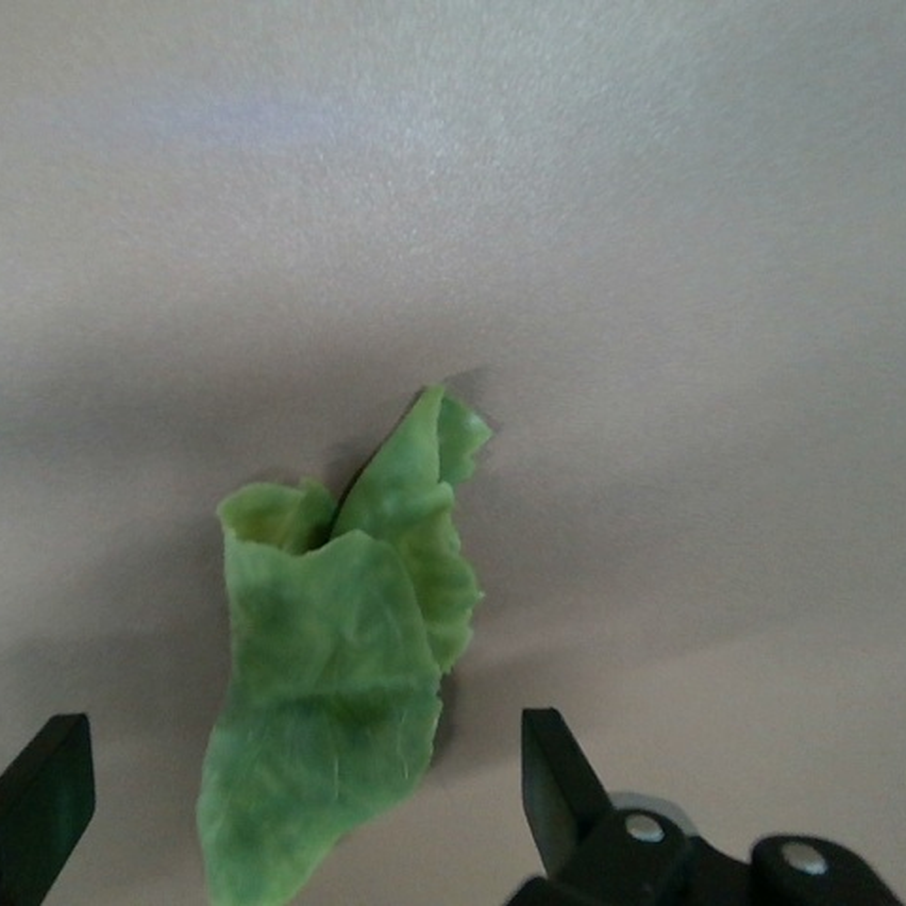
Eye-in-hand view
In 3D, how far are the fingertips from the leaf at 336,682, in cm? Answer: It's 1.1 cm.
